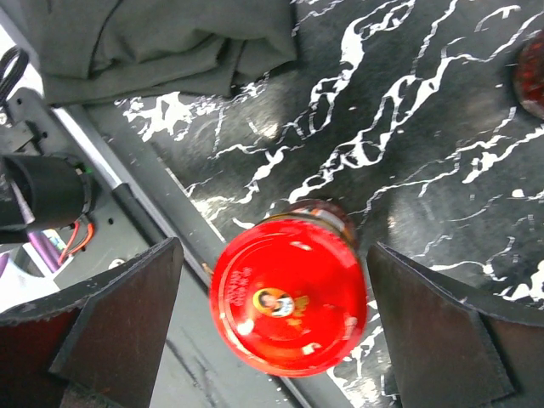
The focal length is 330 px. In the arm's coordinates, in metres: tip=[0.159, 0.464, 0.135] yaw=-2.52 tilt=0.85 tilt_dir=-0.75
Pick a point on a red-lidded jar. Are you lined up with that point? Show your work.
Red-lidded jar: pixel (289, 293)
Spot straight below the gripper: (271, 251)
Gap right in the picture ≈ 0.012 m
Gap up in the picture ≈ -0.012 m
Picture right, in the arm's axes = (cos(yaw), sin(yaw)) = (cos(-2.52), sin(-2.52)) = (-0.813, -0.582)
Picture up, in the arm's axes = (-sin(yaw), cos(yaw)) = (0.582, -0.813)
Move = gap right × picture right + gap up × picture up = 0.012 × (-0.813, -0.582) + (-0.012) × (0.582, -0.813) = (-0.017, 0.003) m
Goal = tip + move = (0.159, 0.464) + (-0.017, 0.003) = (0.142, 0.467) m
Distance to move = √((-0.017)² + 0.003²) = 0.017 m
Lined up (within 0.02 m)? 0.017 < 0.02, so yes
